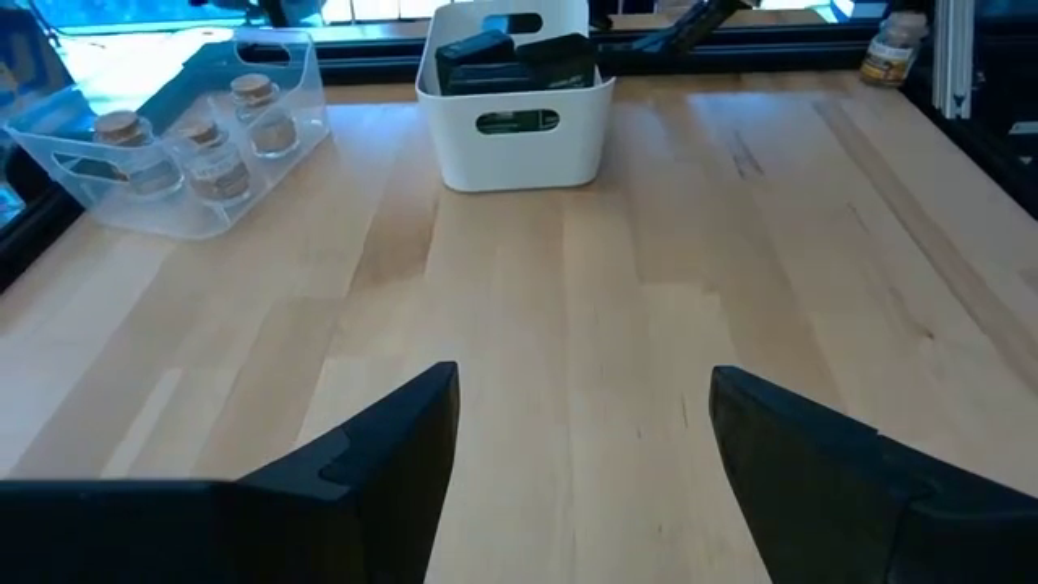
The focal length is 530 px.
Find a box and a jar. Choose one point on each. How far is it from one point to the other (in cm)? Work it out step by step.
Box: pixel (171, 83), depth ≈ 50.7 cm
Jar: pixel (265, 115), depth ≈ 40.8 cm
Offset in the image plane ≈ 15.7 cm
Depth offset = 50.7 - 40.8 = 9.9 cm
Distance = √(offset in the image plane² + depth offset²) = √(15.7² + 9.9²) = 18.6 cm
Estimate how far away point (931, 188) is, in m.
0.39
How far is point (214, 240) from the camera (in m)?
0.39
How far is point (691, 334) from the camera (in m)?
0.30
